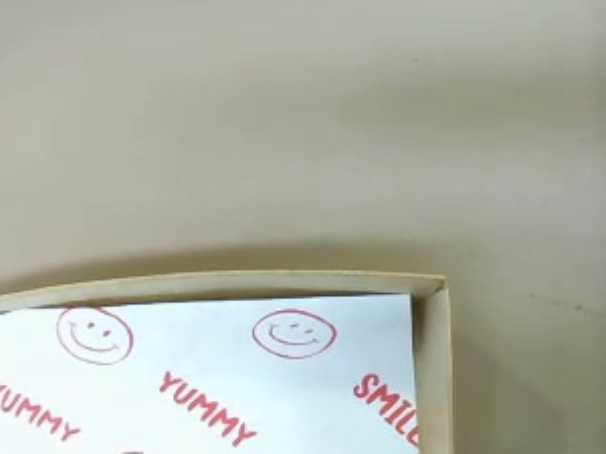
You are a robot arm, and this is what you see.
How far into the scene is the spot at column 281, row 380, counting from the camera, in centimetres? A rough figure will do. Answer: That's 16 cm.
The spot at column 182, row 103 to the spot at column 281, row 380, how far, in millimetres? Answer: About 67 mm, straight-line.
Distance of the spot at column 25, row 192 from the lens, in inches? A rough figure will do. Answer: 7 in from the camera.
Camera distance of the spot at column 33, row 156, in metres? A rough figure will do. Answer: It's roughly 0.18 m from the lens.
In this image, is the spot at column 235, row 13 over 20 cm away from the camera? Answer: No
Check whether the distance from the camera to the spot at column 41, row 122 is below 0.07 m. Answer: No
